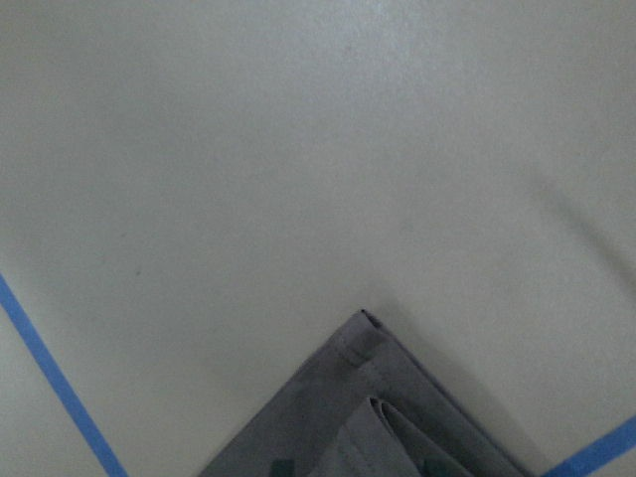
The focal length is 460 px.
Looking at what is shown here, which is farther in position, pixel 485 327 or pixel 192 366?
pixel 192 366

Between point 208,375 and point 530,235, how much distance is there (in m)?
0.165

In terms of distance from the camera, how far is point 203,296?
23.1 cm

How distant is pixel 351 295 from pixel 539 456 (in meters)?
0.104

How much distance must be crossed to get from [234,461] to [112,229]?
134 mm

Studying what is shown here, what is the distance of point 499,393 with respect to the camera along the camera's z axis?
7.84 inches

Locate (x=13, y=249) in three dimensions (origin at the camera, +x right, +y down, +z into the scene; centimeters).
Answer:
(-17.2, 0.7, 25.8)

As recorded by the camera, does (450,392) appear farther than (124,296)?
No

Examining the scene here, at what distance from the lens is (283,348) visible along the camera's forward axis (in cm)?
22.0

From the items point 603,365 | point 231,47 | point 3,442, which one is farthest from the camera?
point 3,442

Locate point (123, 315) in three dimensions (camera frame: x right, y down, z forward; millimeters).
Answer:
(-103, 41, 242)

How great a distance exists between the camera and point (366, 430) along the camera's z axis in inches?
7.70

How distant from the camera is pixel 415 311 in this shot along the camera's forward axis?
0.208 metres

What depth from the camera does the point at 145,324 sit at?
0.238 metres

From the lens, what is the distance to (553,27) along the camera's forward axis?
7.82 inches

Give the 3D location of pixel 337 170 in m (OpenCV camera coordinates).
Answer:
(0.009, -0.032, 0.218)

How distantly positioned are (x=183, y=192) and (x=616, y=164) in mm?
199

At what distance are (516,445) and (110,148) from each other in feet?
0.800

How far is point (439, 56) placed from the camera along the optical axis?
0.686 feet

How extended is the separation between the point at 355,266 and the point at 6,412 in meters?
0.215

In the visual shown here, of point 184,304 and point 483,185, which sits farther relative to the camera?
point 184,304

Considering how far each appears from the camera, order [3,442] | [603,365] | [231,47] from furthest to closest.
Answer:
[3,442] > [231,47] > [603,365]

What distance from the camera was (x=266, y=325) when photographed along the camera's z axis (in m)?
0.223
